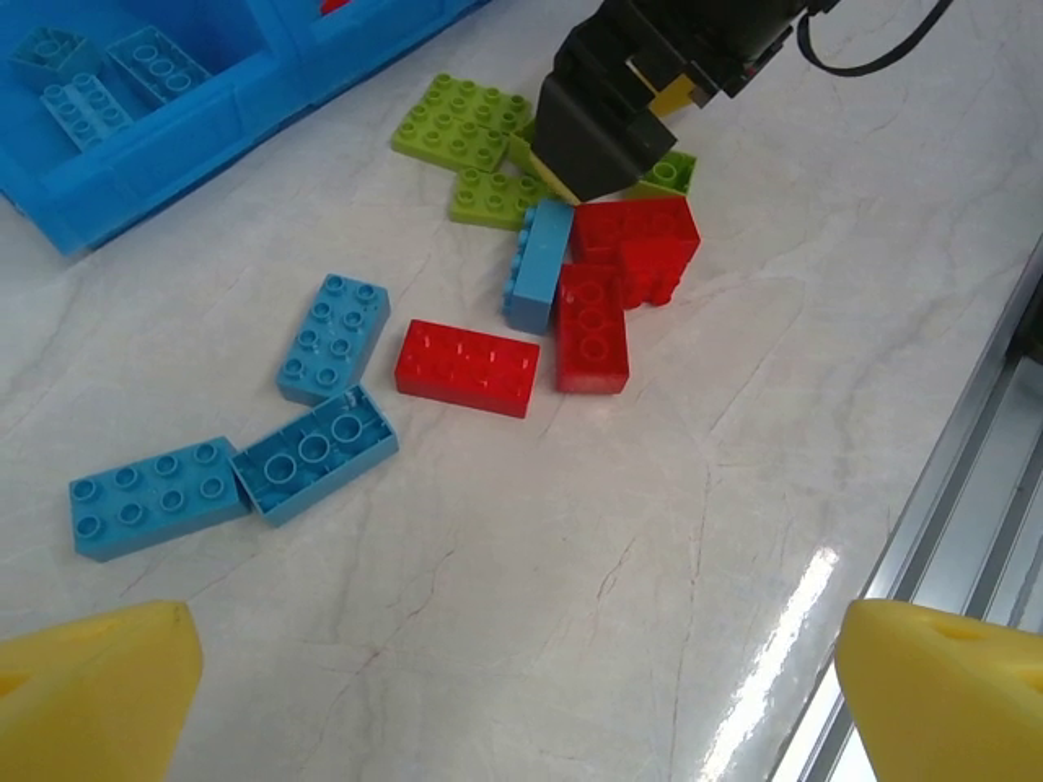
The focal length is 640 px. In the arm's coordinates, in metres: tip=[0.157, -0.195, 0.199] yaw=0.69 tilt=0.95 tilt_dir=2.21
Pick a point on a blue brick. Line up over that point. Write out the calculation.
Blue brick: pixel (154, 500)
Going straight down, the gripper lands at: (479, 699)
Gap right in the picture ≈ -0.135 m
Gap up in the picture ≈ 0.072 m
Picture right, in the arm's axes = (cos(yaw), sin(yaw)) = (cos(0.69), sin(0.69)) = (0.771, 0.637)
Picture up, in the arm's axes = (-sin(yaw), cos(yaw)) = (-0.637, 0.771)
Move = gap right × picture right + gap up × picture up = -0.135 × (0.771, 0.637) + 0.072 × (-0.637, 0.771) = (-0.150, -0.030) m
Goal = tip + move = (0.157, -0.195) + (-0.150, -0.030) = (0.007, -0.225) m
Distance to move = √((-0.150)² + (-0.030)²) = 0.153 m
Lined up to begin with (within 0.02 m)? 0.153 ≥ 0.02, so no
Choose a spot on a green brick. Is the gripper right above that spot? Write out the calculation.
Green brick: pixel (486, 199)
Going straight down, the gripper lands at: (479, 699)
Gap right in the picture ≈ -0.001 m
Gap up in the picture ≈ 0.249 m
Picture right, in the arm's axes = (cos(yaw), sin(yaw)) = (cos(0.69), sin(0.69)) = (0.771, 0.637)
Picture up, in the arm's axes = (-sin(yaw), cos(yaw)) = (-0.637, 0.771)
Move = gap right × picture right + gap up × picture up = -0.001 × (0.771, 0.637) + 0.249 × (-0.637, 0.771) = (-0.159, 0.191) m
Goal = tip + move = (0.157, -0.195) + (-0.159, 0.191) = (-0.002, -0.004) m
Distance to move = √((-0.159)² + 0.191²) = 0.249 m
Lined up (within 0.02 m)? 0.249 ≥ 0.02, so no
